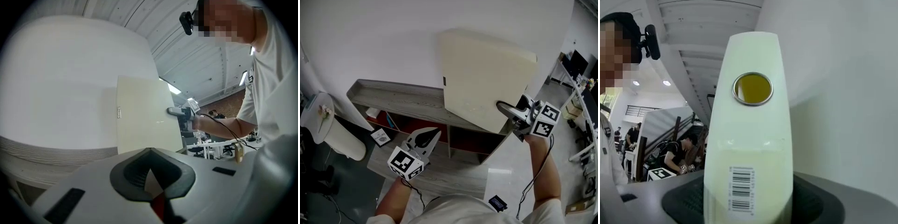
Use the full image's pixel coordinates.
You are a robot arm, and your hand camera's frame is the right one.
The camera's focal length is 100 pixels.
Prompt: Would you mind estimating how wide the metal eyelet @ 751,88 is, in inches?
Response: 1.6 in

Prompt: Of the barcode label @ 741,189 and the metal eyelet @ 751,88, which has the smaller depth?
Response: the barcode label

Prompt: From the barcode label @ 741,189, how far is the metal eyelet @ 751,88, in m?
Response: 0.092 m

